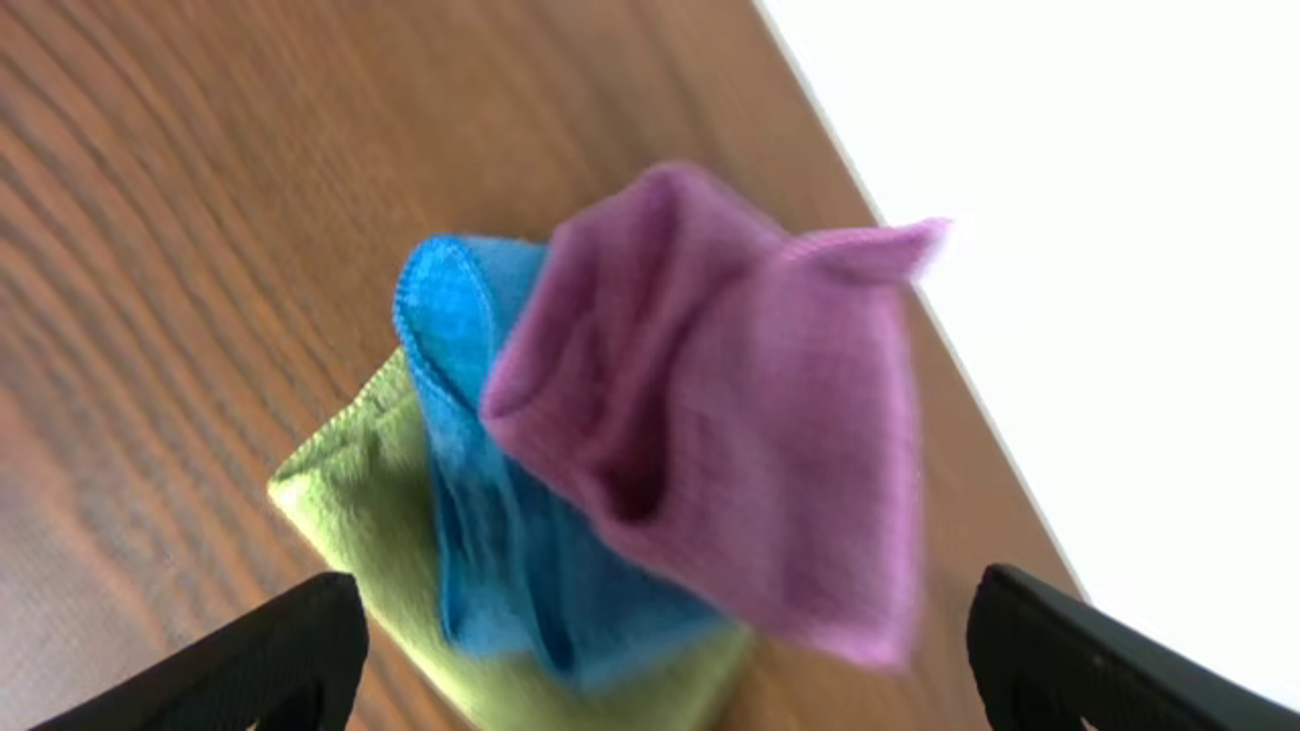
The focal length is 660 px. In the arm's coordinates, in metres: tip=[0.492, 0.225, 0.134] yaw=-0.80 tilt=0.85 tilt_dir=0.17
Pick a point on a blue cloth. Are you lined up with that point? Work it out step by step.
Blue cloth: at (549, 597)
Where the gripper would land if it went straight down: (467, 560)
Offset right in the image ≈ 0.021 m
Offset up in the image ≈ -0.010 m
Image right, in the arm's axes = (cos(yaw), sin(yaw)) = (cos(-0.80), sin(-0.80)) = (0.697, -0.717)
Image up, in the arm's axes = (-sin(yaw), cos(yaw)) = (0.717, 0.697)
Move = offset right × image right + offset up × image up = 0.021 × (0.697, -0.717) + (-0.010) × (0.717, 0.697) = (0.007, -0.022) m
Goal = tip + move = (0.492, 0.225) + (0.007, -0.022) = (0.499, 0.203) m
Distance to move = √(0.007² + (-0.022)²) = 0.023 m
Lined up (within 0.02 m)? 0.023 ≥ 0.02, so no
